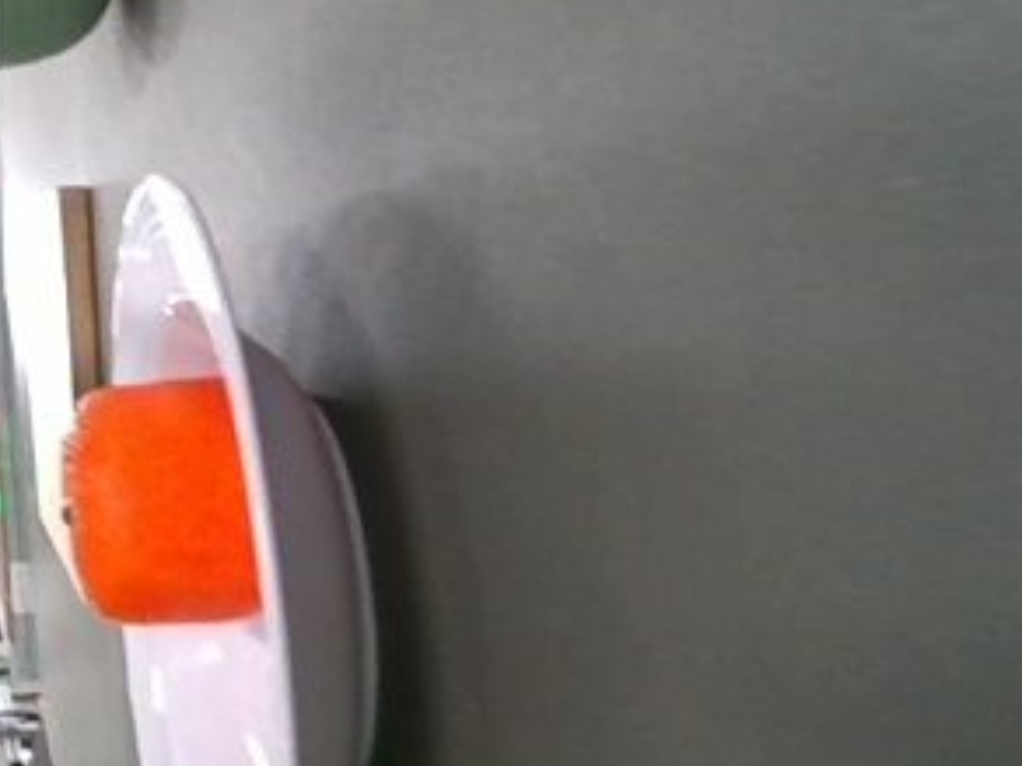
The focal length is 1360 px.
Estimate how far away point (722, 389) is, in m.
0.164
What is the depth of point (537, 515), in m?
0.217
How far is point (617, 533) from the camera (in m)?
0.192
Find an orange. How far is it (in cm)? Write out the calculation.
Pixel: (162, 505)
Endpoints: (144, 384), (172, 620)
Size in the image = sqrt((172 - 144)**2 + (620 - 384)**2) = 238 px
True size ~ 5.8 cm
Distance from the camera = focal length * true size / size in the image = 1360 * 5.8 / 238 = 33.1 cm
